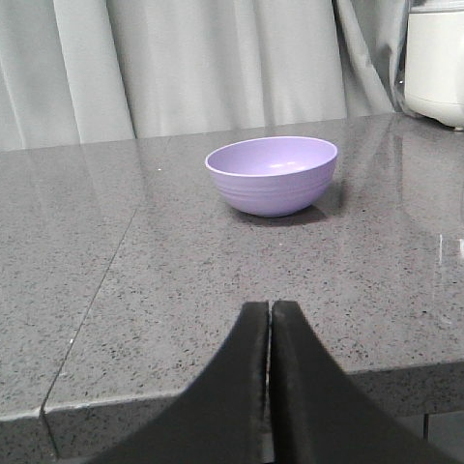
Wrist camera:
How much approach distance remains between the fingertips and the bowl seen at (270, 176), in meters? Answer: ~0.304 meters.
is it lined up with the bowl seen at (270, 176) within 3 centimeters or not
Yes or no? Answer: No.
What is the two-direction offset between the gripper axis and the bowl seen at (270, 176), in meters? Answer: 0.003 meters to the right, 0.047 meters down.
